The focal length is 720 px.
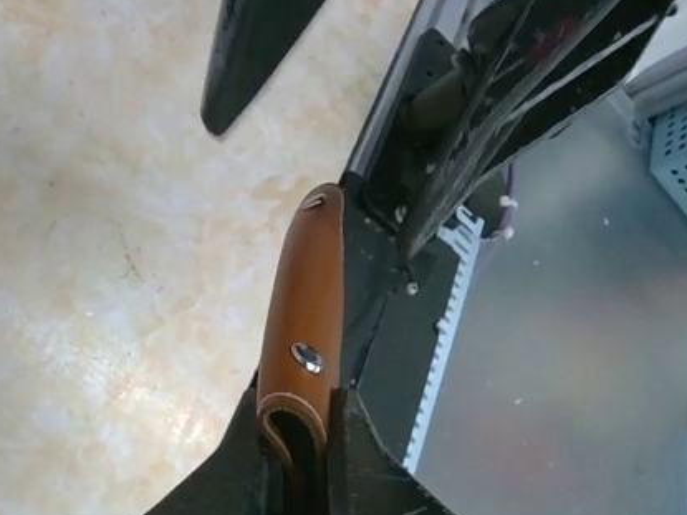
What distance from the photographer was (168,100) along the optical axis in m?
0.425

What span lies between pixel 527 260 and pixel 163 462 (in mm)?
374

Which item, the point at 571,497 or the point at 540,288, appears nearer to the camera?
the point at 571,497

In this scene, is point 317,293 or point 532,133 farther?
point 532,133

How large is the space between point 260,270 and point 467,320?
0.607 feet

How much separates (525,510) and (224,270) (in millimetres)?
294

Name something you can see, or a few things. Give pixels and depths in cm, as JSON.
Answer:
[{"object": "card holder", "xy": [300, 330], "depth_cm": 12.6}]

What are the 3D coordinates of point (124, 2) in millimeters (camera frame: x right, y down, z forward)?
(-129, -149, 425)

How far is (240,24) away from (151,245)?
9.20 inches

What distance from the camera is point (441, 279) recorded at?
535mm

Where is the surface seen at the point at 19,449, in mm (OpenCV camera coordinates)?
(-148, 87, 312)

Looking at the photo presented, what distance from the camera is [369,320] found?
476 millimetres

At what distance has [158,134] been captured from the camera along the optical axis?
0.413 metres

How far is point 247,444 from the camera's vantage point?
0.107m

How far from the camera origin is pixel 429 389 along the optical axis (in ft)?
1.614

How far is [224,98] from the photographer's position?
18.4cm

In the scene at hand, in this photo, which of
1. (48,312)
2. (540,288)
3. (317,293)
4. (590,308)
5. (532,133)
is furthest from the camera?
(590,308)

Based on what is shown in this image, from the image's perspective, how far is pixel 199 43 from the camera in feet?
1.485
